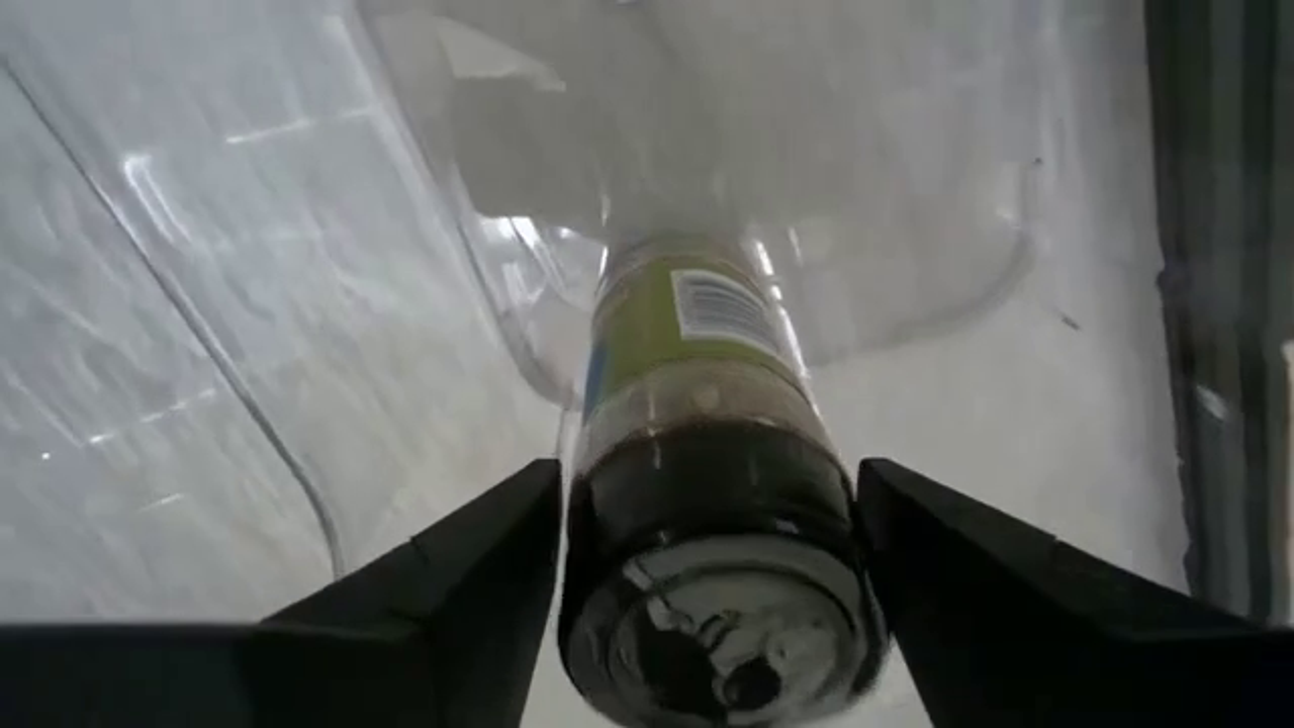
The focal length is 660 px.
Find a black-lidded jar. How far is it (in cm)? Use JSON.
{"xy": [720, 629], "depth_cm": 8.8}
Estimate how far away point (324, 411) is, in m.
0.194
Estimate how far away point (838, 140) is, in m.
0.160
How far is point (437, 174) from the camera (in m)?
0.162
